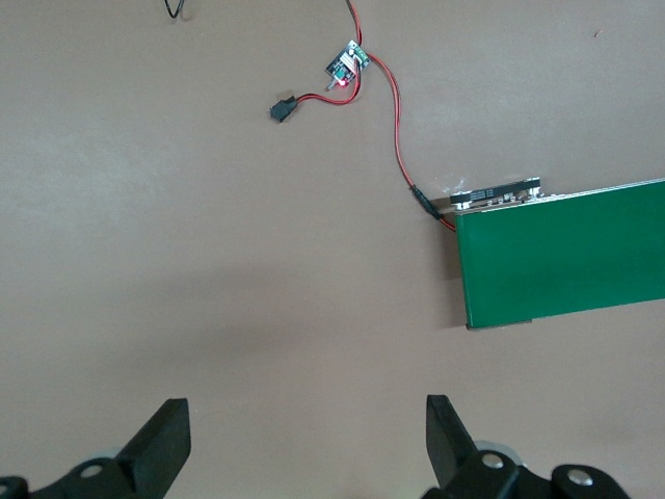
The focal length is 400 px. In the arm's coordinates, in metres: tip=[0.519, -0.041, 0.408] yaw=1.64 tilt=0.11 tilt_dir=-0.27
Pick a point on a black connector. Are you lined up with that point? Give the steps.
Black connector: at (281, 111)
Going straight down, the gripper lands at: (339, 240)
Gap right in the image ≈ -0.074 m
Gap up in the image ≈ 0.176 m
Image right, in the arm's axes = (cos(yaw), sin(yaw)) = (cos(1.64), sin(1.64)) = (-0.069, 0.998)
Image up, in the arm's axes = (-sin(yaw), cos(yaw)) = (-0.998, -0.069)
Move = gap right × image right + gap up × image up = -0.074 × (-0.069, 0.998) + 0.176 × (-0.998, -0.069) = (-0.171, -0.086) m
Goal = tip + move = (0.519, -0.041) + (-0.171, -0.086) = (0.348, -0.127) m
Length of the move = √((-0.171)² + (-0.086)²) = 0.191 m
Lined up (within 0.02 m)? 0.191 ≥ 0.02, so no
